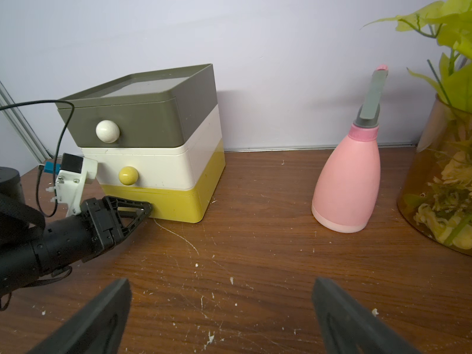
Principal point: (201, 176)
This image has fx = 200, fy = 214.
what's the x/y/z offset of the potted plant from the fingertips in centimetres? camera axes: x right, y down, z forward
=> (29.7, -4.4, 15.6)
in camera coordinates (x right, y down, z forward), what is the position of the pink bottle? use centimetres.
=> (18.1, 0.4, 27.0)
